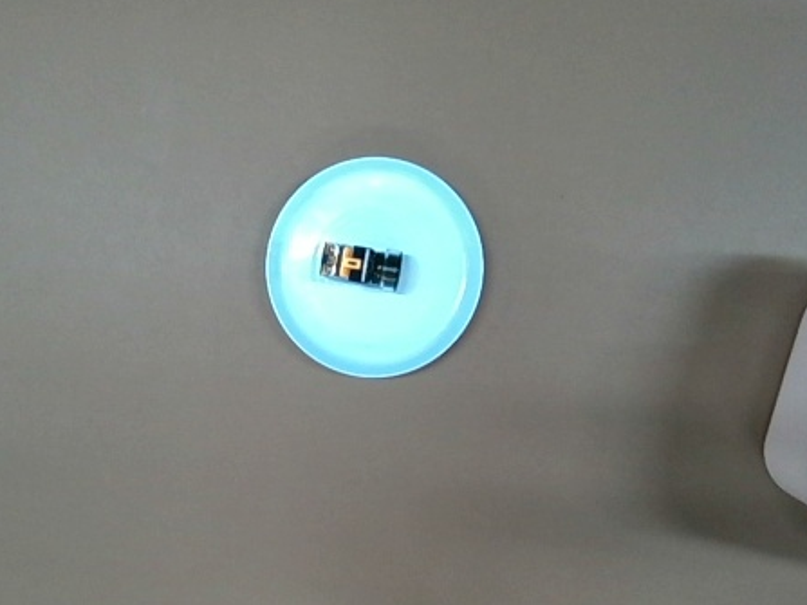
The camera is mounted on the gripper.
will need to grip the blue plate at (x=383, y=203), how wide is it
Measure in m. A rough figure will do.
Side to side, the width of the blue plate at (x=383, y=203) is about 0.19 m.

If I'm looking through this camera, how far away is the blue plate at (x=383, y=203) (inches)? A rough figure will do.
Relative to the camera, the blue plate at (x=383, y=203) sits at a depth of 23 in.

